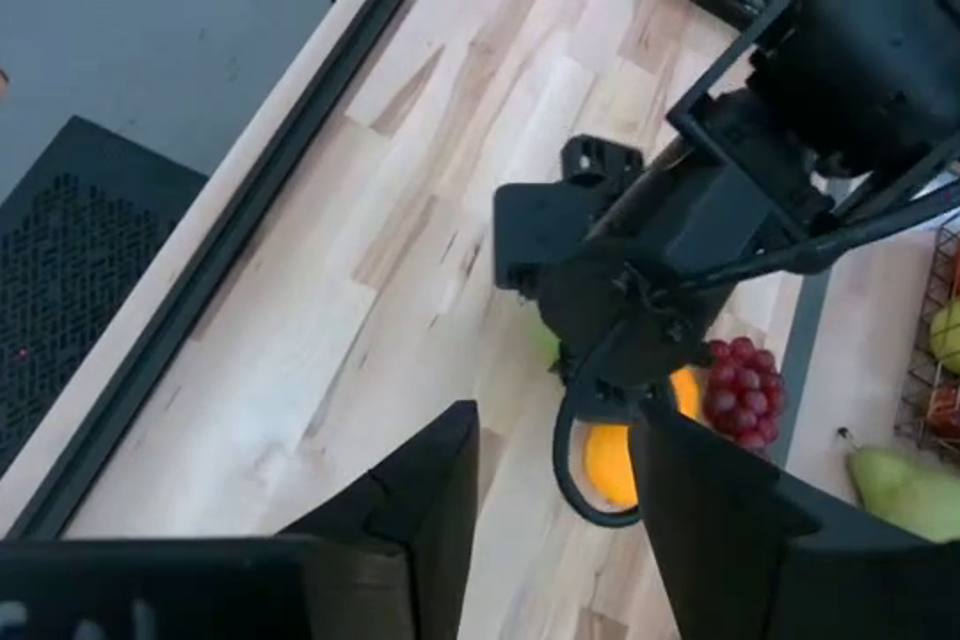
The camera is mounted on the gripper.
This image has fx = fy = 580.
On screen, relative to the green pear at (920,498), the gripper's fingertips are higher.
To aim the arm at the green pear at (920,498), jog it 298 mm to the right and 208 mm down.
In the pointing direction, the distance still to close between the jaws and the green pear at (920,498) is 257 mm.
